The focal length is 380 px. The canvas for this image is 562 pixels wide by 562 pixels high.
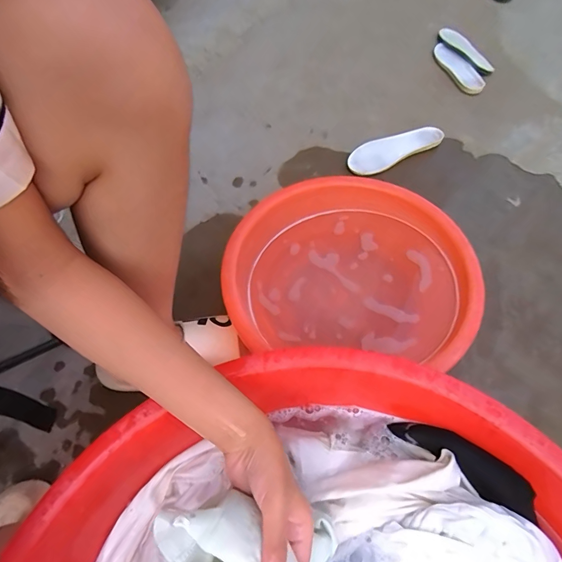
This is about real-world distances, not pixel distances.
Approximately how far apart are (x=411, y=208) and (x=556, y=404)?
1.192 ft

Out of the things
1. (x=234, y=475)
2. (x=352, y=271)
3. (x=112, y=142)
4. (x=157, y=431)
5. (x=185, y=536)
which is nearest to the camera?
(x=112, y=142)

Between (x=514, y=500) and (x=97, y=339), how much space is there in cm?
40.4

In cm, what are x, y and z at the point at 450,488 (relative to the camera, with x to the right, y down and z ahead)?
(16.7, 20.5, 36.1)

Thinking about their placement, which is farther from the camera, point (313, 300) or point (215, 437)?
point (313, 300)

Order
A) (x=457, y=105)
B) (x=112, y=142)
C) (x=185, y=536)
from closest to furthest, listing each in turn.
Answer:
(x=112, y=142)
(x=185, y=536)
(x=457, y=105)

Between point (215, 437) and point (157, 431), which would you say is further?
point (157, 431)

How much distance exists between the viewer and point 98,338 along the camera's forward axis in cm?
30.4

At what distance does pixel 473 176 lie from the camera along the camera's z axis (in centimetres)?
79.0

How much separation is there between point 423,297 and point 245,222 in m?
0.289

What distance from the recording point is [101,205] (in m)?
0.288

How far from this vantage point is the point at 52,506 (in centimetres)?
32.8

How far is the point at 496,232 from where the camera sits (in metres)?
0.717

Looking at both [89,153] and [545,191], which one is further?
[545,191]

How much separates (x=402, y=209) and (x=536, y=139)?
19.30 inches

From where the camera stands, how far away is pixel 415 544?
342mm

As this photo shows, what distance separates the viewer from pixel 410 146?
82.6 centimetres

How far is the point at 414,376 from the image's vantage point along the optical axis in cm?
38.2

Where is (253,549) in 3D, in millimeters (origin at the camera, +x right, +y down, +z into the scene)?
(-20, 191, 261)

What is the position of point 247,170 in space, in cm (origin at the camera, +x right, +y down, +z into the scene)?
(-7.2, -24.1, 83.1)

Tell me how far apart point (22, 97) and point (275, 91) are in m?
0.881

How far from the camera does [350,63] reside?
96.4 cm

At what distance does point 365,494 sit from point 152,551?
215mm
